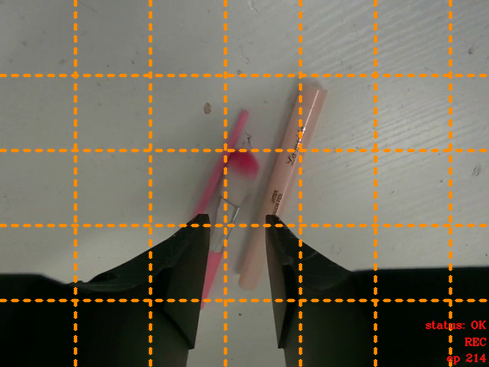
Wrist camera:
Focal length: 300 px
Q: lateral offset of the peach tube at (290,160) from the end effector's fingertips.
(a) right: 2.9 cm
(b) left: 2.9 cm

(a) right: 2.9 cm

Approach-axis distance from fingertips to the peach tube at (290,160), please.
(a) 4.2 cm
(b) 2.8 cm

(b) 2.8 cm

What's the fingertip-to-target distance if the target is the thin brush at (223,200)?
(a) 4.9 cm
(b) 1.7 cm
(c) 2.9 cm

(c) 2.9 cm

